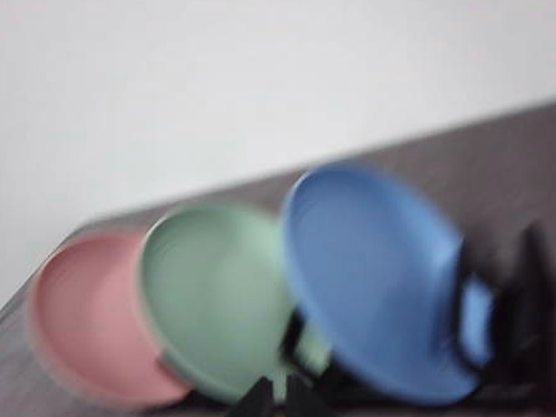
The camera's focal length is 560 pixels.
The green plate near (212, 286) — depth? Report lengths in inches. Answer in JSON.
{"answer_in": 20.2}

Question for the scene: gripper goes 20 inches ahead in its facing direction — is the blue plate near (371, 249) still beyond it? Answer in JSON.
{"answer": false}

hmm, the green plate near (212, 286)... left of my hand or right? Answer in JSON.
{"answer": "left"}

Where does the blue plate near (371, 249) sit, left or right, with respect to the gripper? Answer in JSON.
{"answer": "right"}

